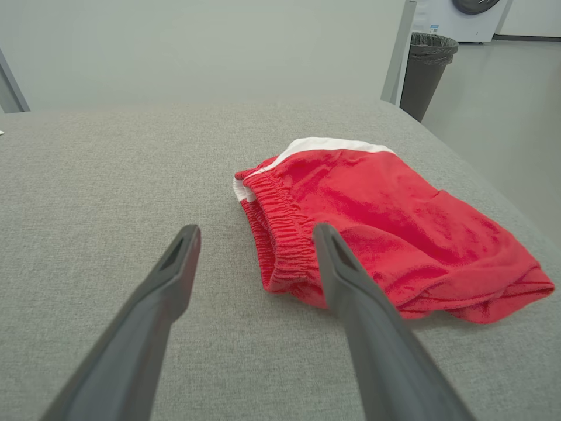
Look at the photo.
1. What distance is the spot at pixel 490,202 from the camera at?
Estimated at 27.3 cm.
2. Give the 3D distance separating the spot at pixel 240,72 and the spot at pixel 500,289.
About 65.0 cm.
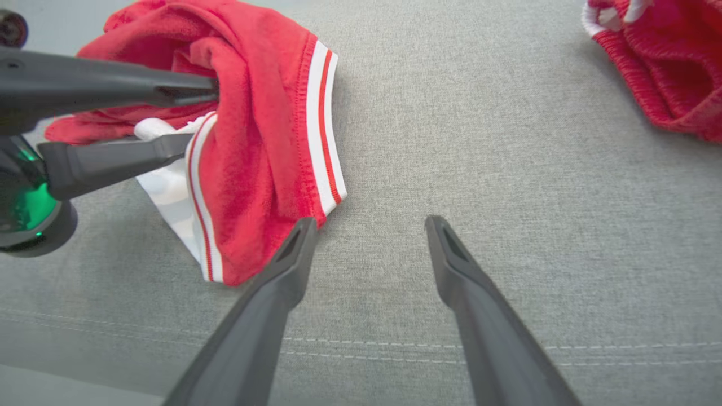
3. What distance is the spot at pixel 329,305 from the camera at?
Estimated at 14.0 cm.
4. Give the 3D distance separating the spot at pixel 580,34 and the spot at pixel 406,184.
About 15.8 cm.
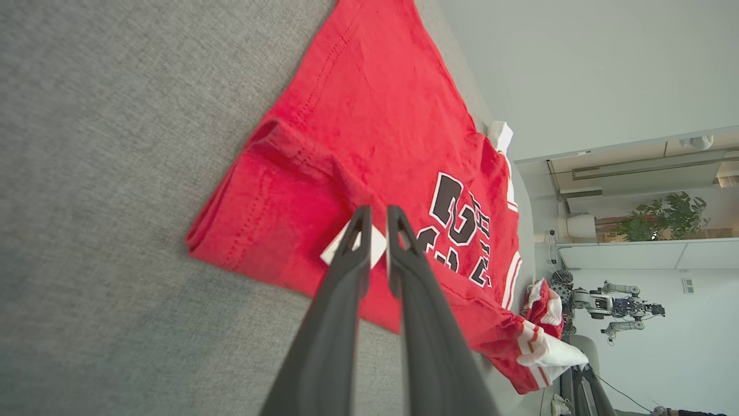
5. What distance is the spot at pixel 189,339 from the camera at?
Estimated at 11.2 cm.
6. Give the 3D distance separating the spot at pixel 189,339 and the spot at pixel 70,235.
About 5.7 cm.
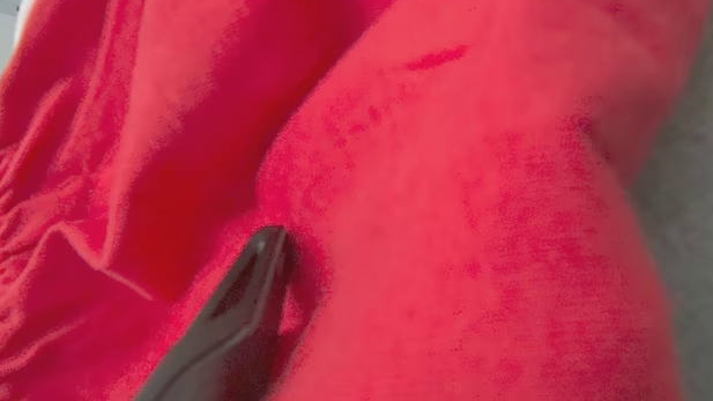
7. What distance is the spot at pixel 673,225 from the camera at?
Estimated at 7.6 cm.
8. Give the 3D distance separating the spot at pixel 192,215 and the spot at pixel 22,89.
About 5.6 cm.
